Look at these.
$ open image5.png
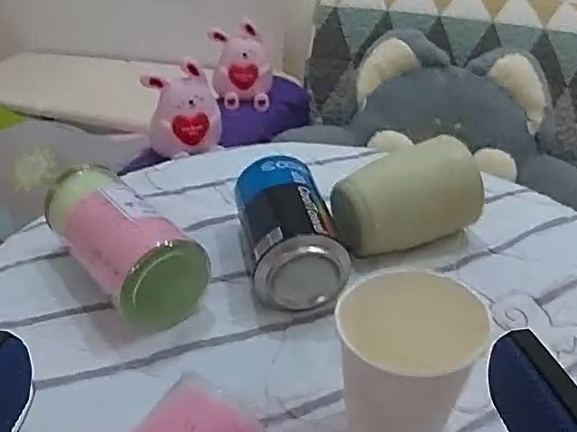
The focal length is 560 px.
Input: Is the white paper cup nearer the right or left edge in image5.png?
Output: right
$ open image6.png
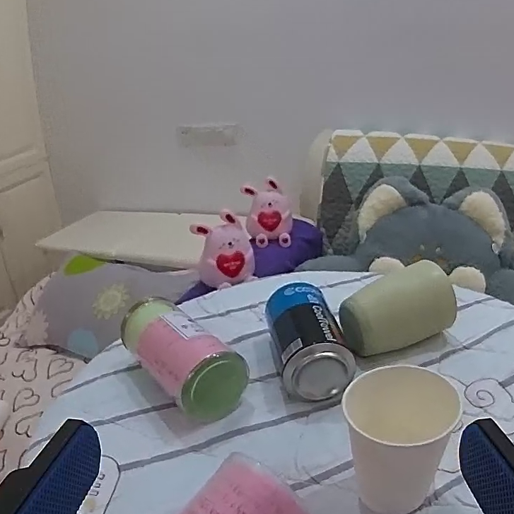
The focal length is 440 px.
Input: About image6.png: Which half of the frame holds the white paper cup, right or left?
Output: right
